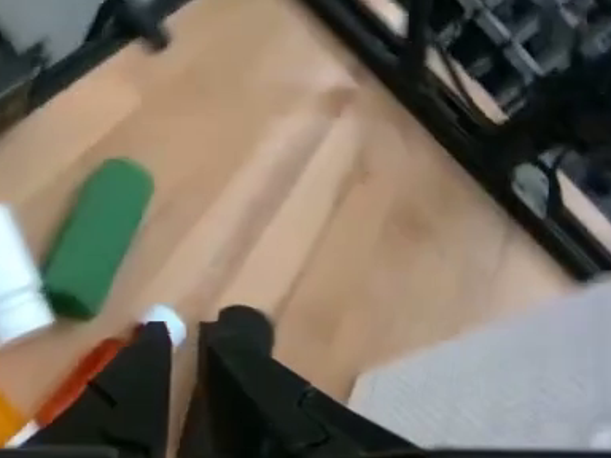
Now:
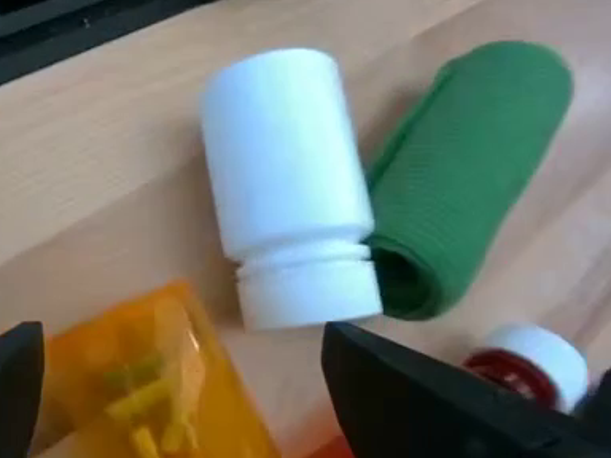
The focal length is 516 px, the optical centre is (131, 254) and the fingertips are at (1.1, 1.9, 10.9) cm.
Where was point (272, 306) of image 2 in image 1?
out of view
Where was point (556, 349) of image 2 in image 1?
[165, 315]
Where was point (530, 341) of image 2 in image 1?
[155, 314]
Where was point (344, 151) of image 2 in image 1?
[17, 251]
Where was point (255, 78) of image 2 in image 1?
out of view
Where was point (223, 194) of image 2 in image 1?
out of view
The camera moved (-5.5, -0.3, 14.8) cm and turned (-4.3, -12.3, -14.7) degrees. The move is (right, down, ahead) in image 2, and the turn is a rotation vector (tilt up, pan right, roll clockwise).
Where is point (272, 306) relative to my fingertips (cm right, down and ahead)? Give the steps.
Same point in image 1: out of view, so can't triangulate
Depth ≈ 14.0 cm
Right of the camera = (x − centre x) × depth / focal length = (272 − 131) × 14.0 / 516 = 3.8 cm
Down from the camera = (y − centre y) × depth / focal length = (306 − 254) × 14.0 / 516 = 1.4 cm
From the fingertips = (right, down, depth) − fingertips = (3.8, 1.4, 14.0) − (1.1, 1.9, 10.9) = (2.7, -0.5, 3.1) cm
Between the fingers? no
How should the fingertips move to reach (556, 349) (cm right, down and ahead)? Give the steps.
Same point in image 1: (165, 315)
Lens distortion: small
Corrected for the turn = (165, 315) rotated by (4.3, 12.3, 14.7) degrees = (265, 299)
Shift in x = 265 − 556 = -291 px
Pixels from centre = 265 − 131 = 134 px
Depth = (focal length × move right − pixels from centre × move ahead) / shift = (516 × (-5.5) − 134 × 14.8) / (-291) = (-2838 − 1983.2) / (-291) = -4821.2 / (-291) = 16.6 cm
Right of the camera ≈ 13.9 cm
Down from the camera ≈ 3.1 cm
From the fingertips = (right, down, depth) − fingertips = (13.9, 3.1, 16.6) − (1.1, 1.9, 10.9) = (12.8, 1.2, 5.7) cm
Between the fingers? no
